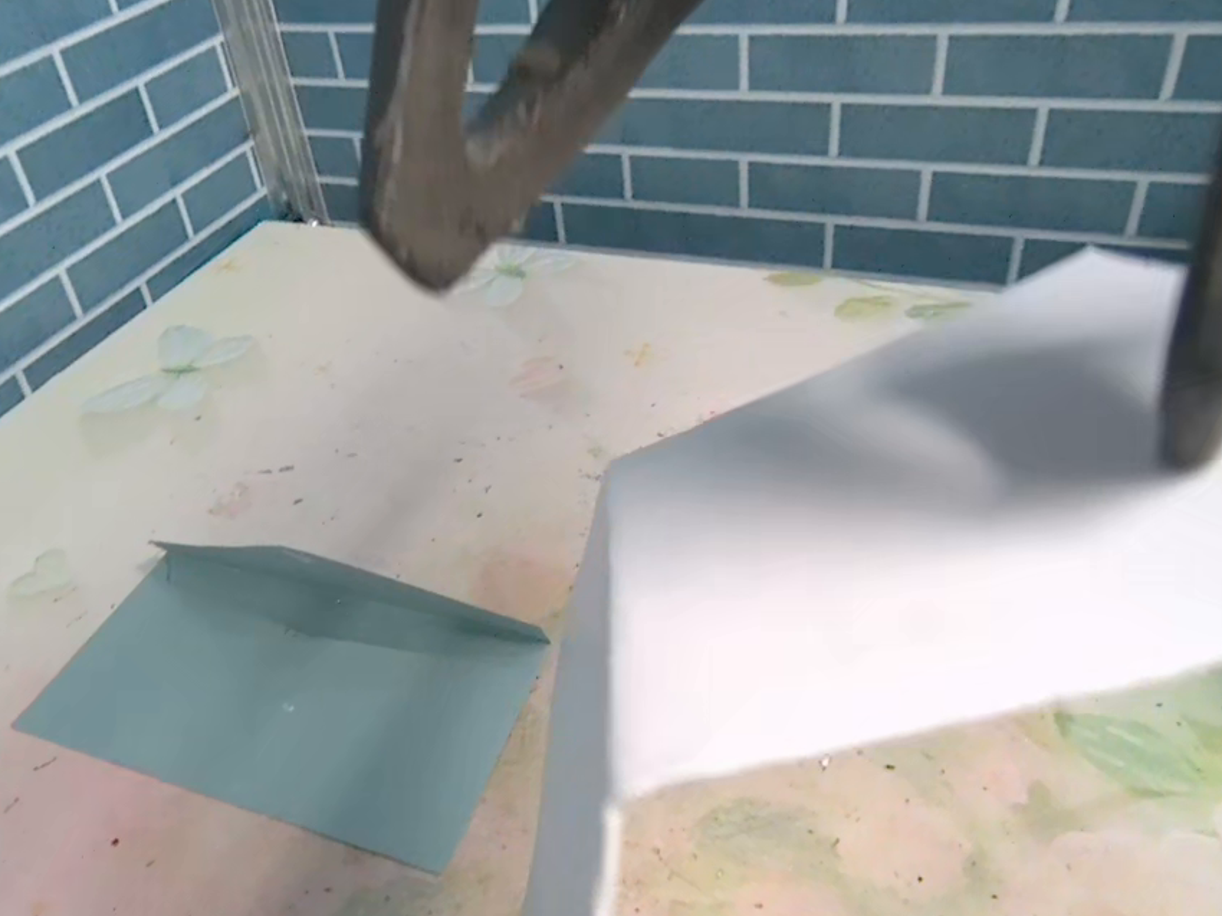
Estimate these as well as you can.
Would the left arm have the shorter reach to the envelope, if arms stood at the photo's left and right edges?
Yes
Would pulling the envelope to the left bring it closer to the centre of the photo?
No
